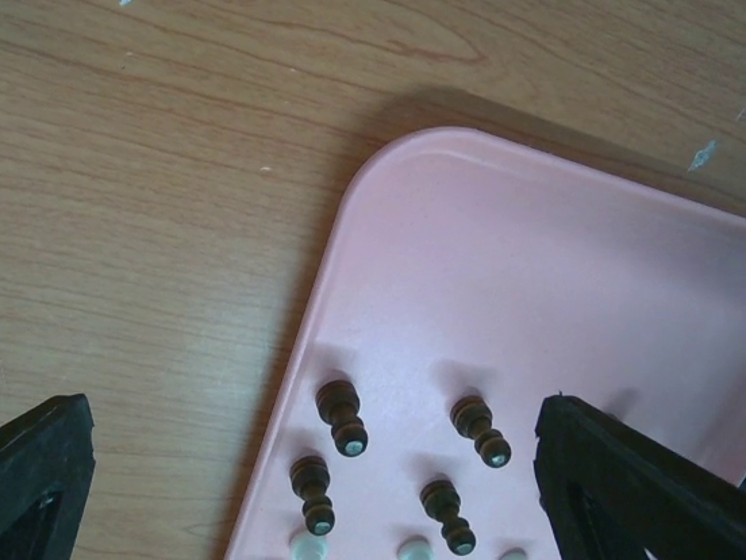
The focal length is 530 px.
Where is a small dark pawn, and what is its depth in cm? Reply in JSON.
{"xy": [338, 403], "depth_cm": 18.9}
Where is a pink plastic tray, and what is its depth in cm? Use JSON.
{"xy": [515, 275], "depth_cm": 19.5}
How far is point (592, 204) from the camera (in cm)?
19.0
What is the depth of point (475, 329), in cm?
20.0
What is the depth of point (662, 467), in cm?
6.5
